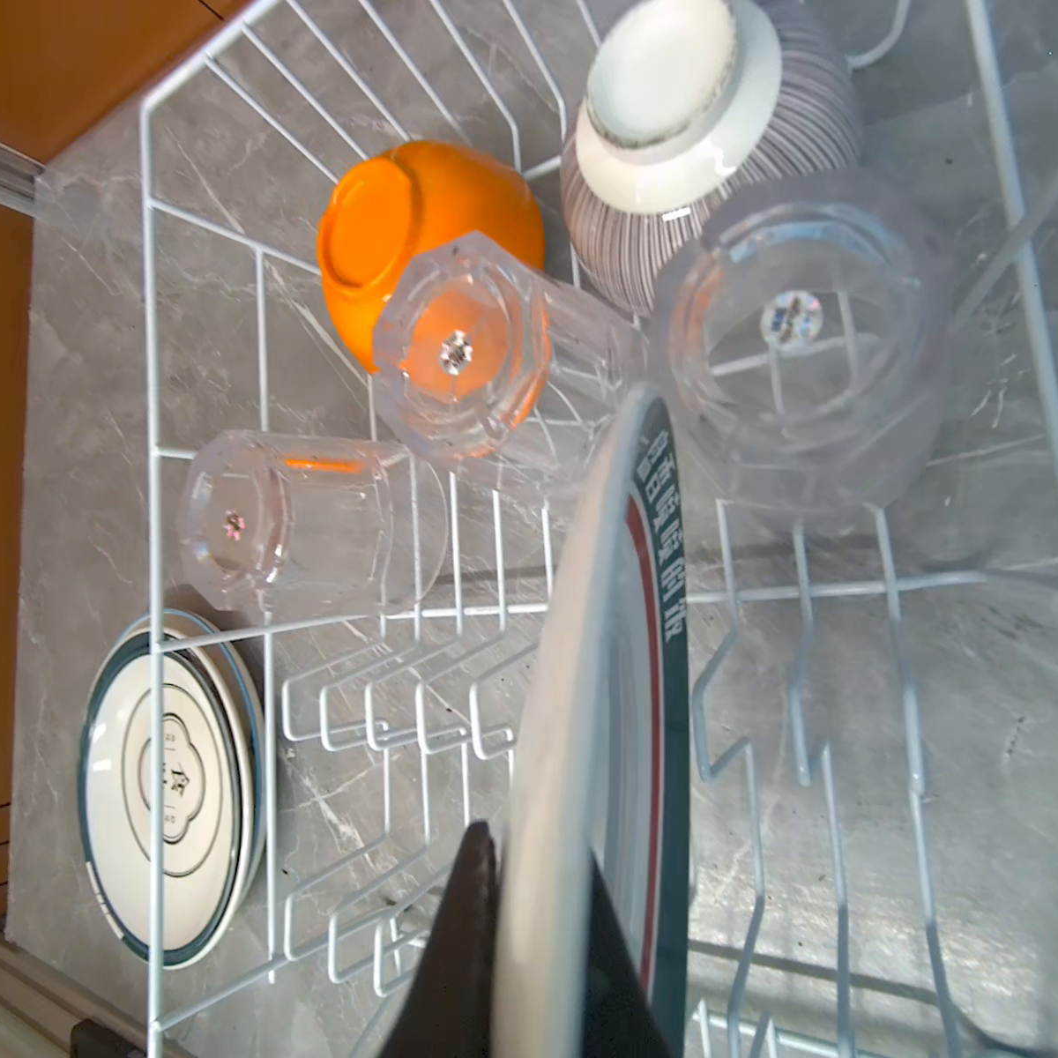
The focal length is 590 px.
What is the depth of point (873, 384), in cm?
13.0
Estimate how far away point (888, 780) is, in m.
0.216
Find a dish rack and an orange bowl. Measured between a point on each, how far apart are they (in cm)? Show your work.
Dish rack: at (442, 659), depth ≈ 32.0 cm
Orange bowl: at (430, 192), depth ≈ 24.7 cm
Difference across the image ≈ 19.8 cm
Depth difference = 32.0 - 24.7 = 7.3 cm
Total distance = sqrt(difference across the image^2 + depth difference^2) = sqrt(19.8^2 + 7.3^2) = 21.1 cm
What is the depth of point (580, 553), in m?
0.096
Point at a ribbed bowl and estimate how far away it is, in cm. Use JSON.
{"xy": [812, 137], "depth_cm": 18.9}
